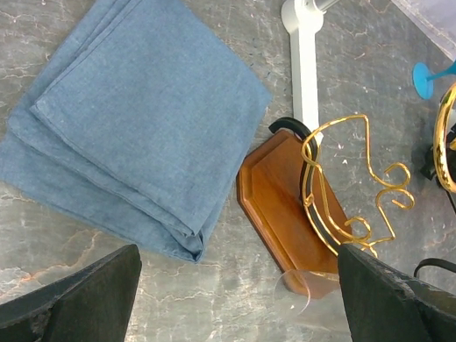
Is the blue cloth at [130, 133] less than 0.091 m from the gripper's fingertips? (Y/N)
N
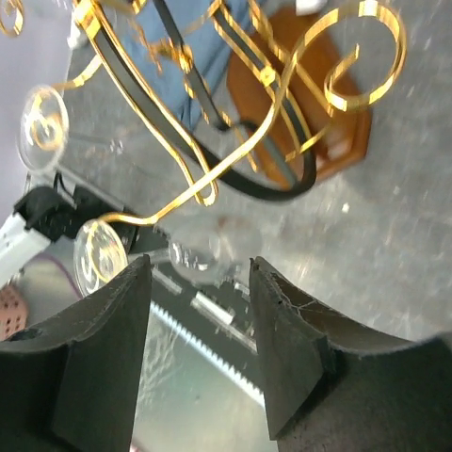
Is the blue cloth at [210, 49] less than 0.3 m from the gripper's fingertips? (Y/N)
N
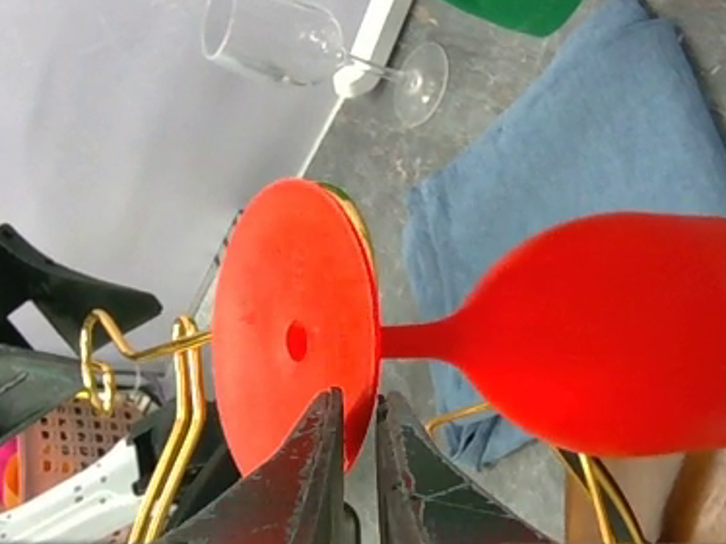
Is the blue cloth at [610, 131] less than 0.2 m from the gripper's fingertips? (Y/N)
N
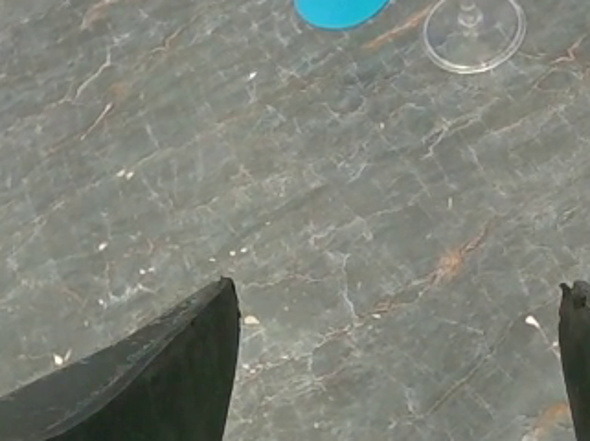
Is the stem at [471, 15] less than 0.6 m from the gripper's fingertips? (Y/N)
Y
